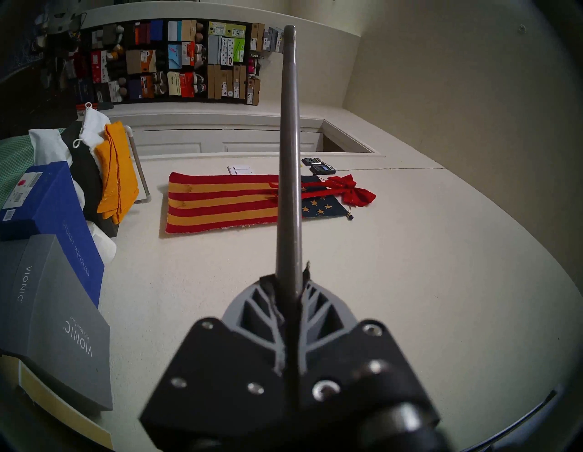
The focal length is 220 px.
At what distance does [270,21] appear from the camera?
1.76 metres

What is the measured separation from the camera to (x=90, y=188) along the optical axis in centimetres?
45.5

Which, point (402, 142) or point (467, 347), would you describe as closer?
point (467, 347)

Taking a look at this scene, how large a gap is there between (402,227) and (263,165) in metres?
0.77

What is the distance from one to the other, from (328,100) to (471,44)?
1.71 metres

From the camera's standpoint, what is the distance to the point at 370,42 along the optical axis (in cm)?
222.4

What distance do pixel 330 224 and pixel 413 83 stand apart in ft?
6.42

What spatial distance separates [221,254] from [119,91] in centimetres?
199.7

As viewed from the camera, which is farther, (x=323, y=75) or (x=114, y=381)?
(x=323, y=75)

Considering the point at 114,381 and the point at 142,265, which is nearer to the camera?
the point at 114,381

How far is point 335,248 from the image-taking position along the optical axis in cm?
79.8

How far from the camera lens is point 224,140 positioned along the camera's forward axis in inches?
74.18

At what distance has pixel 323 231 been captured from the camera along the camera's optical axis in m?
0.86

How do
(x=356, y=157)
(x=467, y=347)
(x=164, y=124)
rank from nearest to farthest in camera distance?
(x=467, y=347), (x=356, y=157), (x=164, y=124)

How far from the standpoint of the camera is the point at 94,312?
344 mm

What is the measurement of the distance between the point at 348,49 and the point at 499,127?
1881mm

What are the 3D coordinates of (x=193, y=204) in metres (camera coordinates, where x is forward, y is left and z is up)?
(0.844, 0.370, 0.066)

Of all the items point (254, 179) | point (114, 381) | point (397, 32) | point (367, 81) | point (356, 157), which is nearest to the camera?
point (114, 381)

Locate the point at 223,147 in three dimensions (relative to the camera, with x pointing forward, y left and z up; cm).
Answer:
(190.0, 56.5, 64.2)

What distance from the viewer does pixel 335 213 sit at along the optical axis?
0.96 m

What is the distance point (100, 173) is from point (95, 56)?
6.118ft

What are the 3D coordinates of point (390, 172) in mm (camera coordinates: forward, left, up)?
(1451, -690, 329)

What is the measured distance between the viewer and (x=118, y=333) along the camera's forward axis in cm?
44.6
